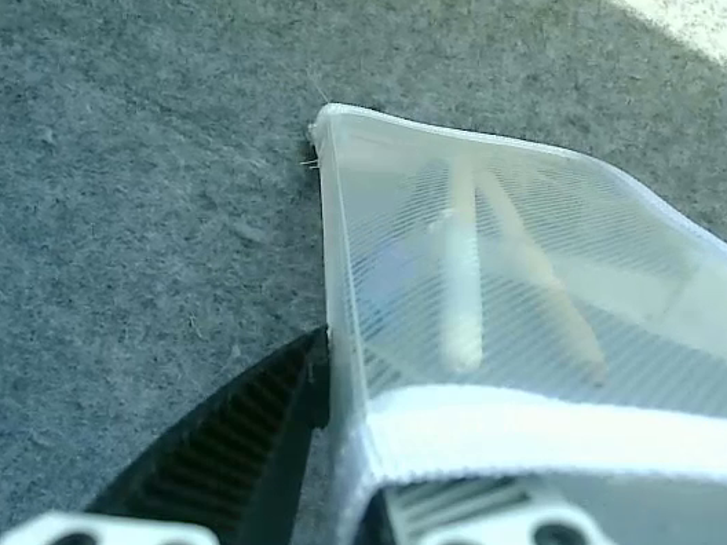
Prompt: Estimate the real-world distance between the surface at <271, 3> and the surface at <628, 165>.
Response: 0.177 m.

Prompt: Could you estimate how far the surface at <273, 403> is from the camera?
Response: 0.114 m.

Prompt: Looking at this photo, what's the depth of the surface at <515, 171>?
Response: 0.263 m.

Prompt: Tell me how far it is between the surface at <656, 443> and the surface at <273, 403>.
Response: 0.066 m.

